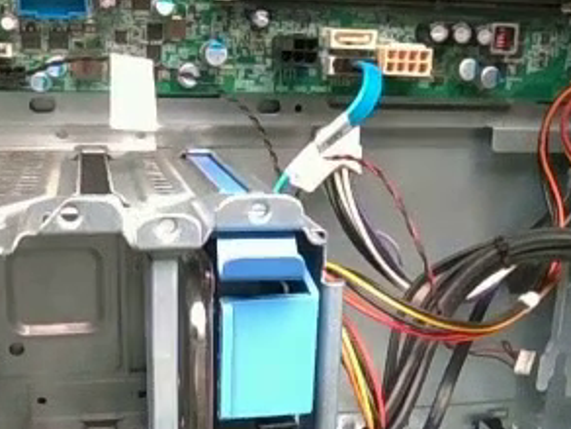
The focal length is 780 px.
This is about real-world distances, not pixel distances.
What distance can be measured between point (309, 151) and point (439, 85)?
8.4cm

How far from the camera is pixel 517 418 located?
35.9 centimetres

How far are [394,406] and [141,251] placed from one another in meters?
0.147

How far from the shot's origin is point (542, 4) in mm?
306

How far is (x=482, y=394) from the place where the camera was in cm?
36.2

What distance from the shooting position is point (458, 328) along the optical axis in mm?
263

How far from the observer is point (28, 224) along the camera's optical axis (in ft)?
0.487

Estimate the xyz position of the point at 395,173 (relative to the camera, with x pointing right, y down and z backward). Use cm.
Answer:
(4.6, -1.7, -32.7)

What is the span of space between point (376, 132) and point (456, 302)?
0.261 ft

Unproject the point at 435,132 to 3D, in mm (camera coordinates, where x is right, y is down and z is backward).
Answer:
(61, -33, -326)

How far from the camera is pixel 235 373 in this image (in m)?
0.159

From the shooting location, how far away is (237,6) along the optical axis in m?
0.281

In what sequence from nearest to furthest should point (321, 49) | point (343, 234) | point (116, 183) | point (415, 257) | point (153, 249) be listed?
point (153, 249)
point (116, 183)
point (321, 49)
point (343, 234)
point (415, 257)

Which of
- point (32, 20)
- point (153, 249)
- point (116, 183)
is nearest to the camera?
point (153, 249)

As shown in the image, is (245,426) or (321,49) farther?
(321,49)

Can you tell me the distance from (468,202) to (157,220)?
21.6cm

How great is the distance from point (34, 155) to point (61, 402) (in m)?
0.108

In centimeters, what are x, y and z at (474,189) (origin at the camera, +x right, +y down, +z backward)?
(8.0, -1.0, -33.7)

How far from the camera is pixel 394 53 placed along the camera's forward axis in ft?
0.950

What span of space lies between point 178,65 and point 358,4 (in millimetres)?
69

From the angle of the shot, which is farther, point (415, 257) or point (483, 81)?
point (415, 257)

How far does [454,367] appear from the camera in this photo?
0.338 meters
